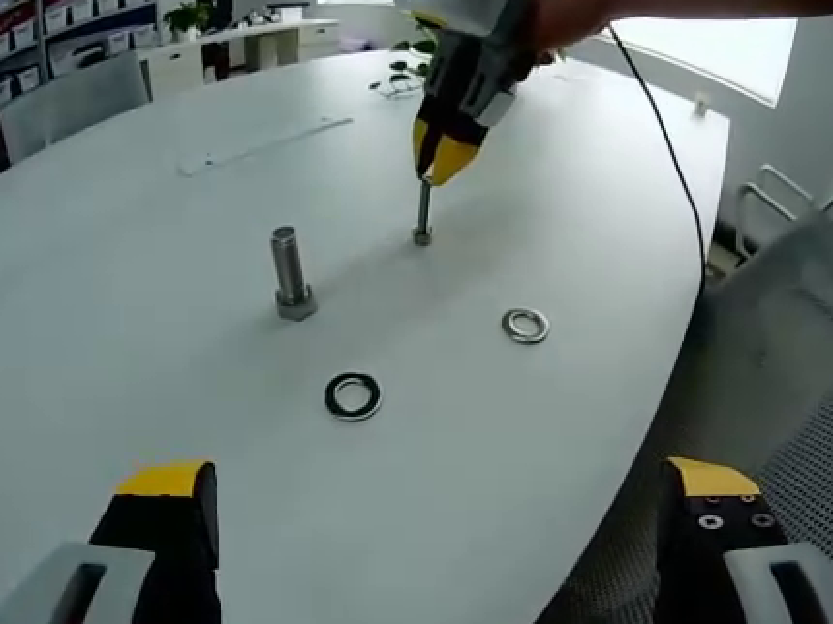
gripper opening for the small washer at (353, 415): 3.3 cm
the small washer at (353, 415) distance from viewpoint: 22.8 cm
